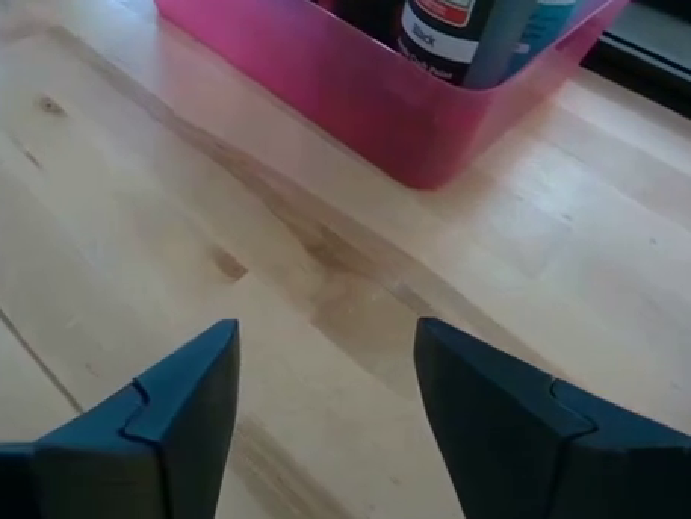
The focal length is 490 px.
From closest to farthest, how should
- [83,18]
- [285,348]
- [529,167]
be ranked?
[285,348], [529,167], [83,18]

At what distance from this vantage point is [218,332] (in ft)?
0.31

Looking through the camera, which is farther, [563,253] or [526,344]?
[563,253]

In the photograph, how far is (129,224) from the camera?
0.22 meters

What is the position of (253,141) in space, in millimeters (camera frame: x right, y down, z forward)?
(-50, -63, 260)

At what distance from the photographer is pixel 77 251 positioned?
0.20 m

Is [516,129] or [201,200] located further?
[516,129]

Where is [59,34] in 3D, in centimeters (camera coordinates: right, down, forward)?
(-18.0, -14.2, 29.0)

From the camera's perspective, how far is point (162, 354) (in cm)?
18.5

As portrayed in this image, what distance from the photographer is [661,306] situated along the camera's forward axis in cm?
23.8

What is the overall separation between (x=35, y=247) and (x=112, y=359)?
6.8 cm

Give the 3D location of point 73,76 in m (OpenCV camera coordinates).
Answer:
(-0.159, -0.107, 0.270)

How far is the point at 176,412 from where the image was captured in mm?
63

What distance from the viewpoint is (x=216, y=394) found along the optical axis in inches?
3.12

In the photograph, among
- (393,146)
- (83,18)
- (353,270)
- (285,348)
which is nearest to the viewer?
(285,348)

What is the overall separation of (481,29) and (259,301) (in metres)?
0.14

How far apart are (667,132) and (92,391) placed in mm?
343

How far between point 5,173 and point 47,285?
0.07 meters

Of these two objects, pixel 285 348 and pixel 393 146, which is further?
pixel 393 146

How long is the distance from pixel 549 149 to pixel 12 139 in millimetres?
291

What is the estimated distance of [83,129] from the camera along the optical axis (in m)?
0.25

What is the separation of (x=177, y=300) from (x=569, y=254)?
184 mm

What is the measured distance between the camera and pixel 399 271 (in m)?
0.23
